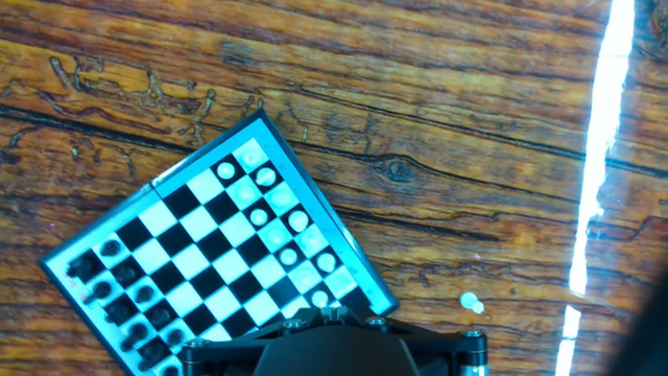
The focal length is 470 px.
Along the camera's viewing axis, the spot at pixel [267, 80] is 40.9 cm out.
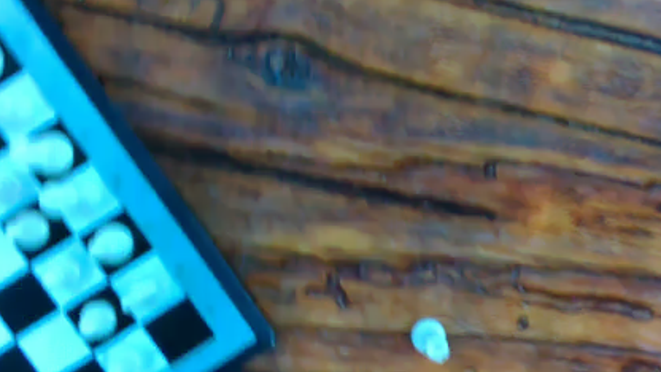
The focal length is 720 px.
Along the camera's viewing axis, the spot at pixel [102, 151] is 29.8 cm out.
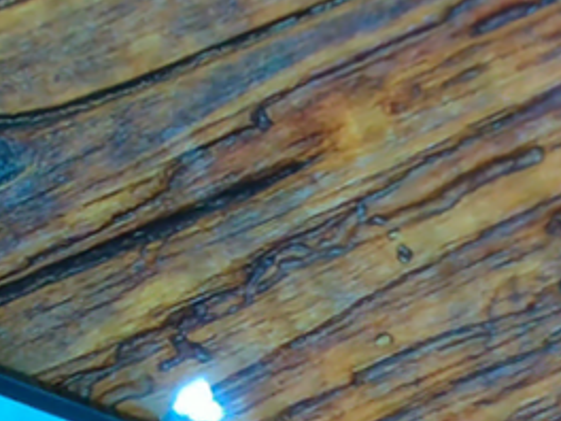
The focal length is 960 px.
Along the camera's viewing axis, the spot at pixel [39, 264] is 34.9 cm out.
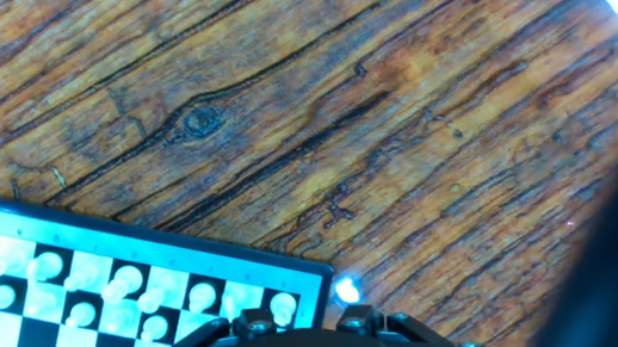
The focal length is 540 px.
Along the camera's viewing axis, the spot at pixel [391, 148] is 33.8 cm out.
